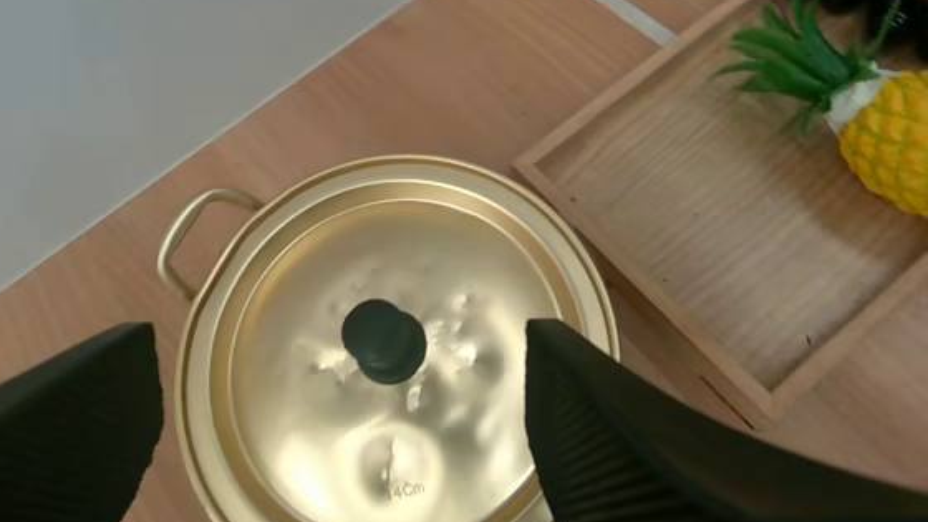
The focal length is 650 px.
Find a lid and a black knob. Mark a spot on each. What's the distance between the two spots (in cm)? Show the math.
Lid: at (355, 438), depth: about 23.2 cm
Black knob: at (385, 338), depth: about 22.1 cm
Gap across the image: about 4.1 cm
Depth gap = 23.2 - 22.1 = 1.1 cm
Total distance = sqrt(gap across the image^2 + depth gap^2) = sqrt(4.1^2 + 1.1^2) = 4.2 cm
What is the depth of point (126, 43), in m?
0.317
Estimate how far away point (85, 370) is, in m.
0.092
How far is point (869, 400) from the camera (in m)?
0.272
